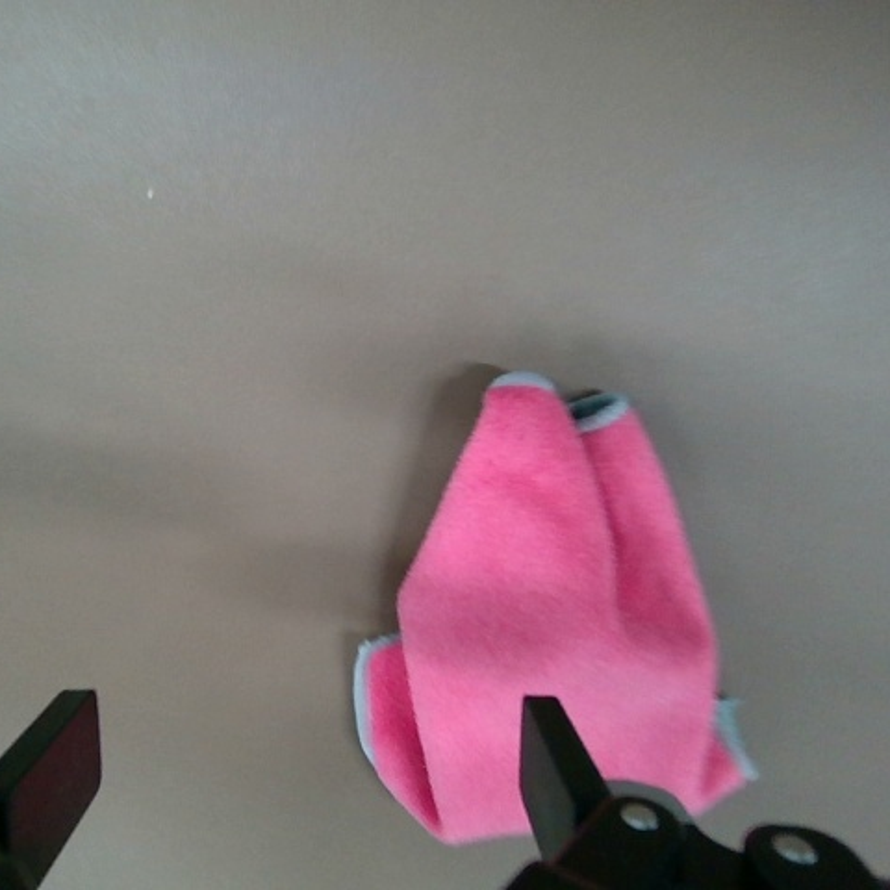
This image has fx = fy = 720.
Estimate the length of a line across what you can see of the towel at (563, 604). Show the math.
Real span ≈ 14.3 cm
Edge pixels: (356, 663), (693, 568)
Span in pixels = √((693 − 356)² + (663 − 568)²) = 350 px
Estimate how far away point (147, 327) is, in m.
0.269
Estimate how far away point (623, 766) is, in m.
0.303
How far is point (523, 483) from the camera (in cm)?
25.8
